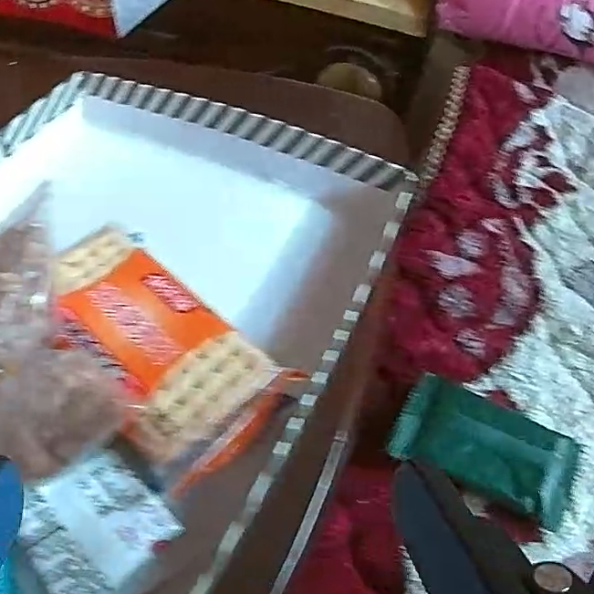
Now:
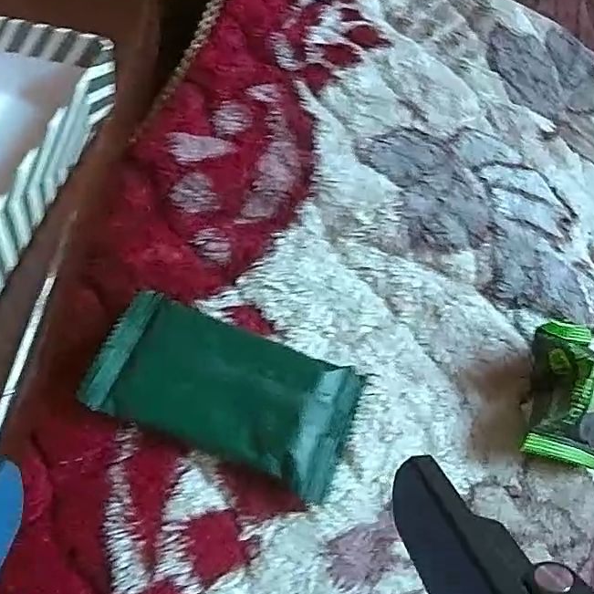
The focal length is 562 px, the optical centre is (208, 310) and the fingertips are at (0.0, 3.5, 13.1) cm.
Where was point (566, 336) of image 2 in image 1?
out of view
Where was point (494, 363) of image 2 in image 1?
out of view
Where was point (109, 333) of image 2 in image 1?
[404, 402]
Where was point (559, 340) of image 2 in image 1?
out of view
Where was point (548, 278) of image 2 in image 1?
out of view
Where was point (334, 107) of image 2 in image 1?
[542, 241]
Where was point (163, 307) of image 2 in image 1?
[444, 386]
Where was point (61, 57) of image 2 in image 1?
[365, 178]
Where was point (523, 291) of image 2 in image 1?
out of view
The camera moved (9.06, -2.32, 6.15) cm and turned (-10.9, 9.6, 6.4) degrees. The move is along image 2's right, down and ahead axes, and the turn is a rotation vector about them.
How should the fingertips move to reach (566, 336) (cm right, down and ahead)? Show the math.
In image 1: out of view, so can't triangulate
Estimated depth ≈ 20.2 cm
Right of the camera ≈ 15.1 cm
Down from the camera ≈ 1.1 cm
Offset = (right, down, depth) − fingertips = (15.1, 1.1, 20.2) − (0.0, 3.5, 13.1) = (15.1, -2.4, 7.1) cm
Between the fingers? no
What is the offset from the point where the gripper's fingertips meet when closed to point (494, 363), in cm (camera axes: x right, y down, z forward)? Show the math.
In image 1: out of view, so can't triangulate
Estimated depth ≈ 21.7 cm
Right of the camera ≈ 12.2 cm
Down from the camera ≈ 2.3 cm
Offset = (right, down, depth) − fingertips = (12.2, 2.3, 21.7) − (0.0, 3.5, 13.1) = (12.2, -1.2, 8.6) cm
Between the fingers? no
